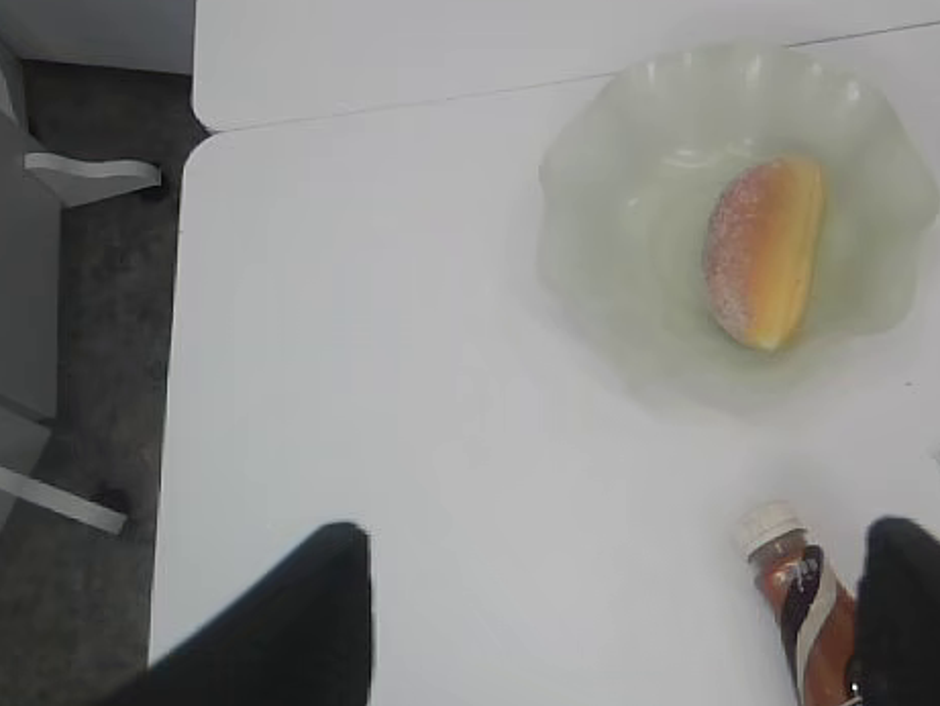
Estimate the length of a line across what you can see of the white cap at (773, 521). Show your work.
Real size ≈ 3.3 cm
Endpoints: (736, 539), (794, 511)
Size in the image = sqrt((794 - 736)^2 + (539 - 511)^2) = 64 px
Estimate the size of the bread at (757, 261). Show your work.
Real size ≈ 10.7 cm
Endpoints: (743, 344), (776, 159)
Size in the image = sqrt((776 - 743)^2 + (344 - 159)^2) = 188 px
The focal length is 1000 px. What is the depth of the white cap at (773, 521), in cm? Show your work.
Distance = focal length * real size / size in the image = 1000 * 3.3 / 64 = 51.6 cm
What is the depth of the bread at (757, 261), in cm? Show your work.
Distance = focal length * real size / size in the image = 1000 * 10.7 / 188 = 56.9 cm
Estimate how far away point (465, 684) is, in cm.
51.5
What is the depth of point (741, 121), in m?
0.612
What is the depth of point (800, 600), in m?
0.474
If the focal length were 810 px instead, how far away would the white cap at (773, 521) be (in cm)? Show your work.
Distance = focal length * real size / size in the image = 810 * 3.3 / 64 = 41.8 cm
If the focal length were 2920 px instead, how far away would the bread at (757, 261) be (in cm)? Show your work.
Distance = focal length * real size / size in the image = 2920 * 10.7 / 188 = 166.2 cm
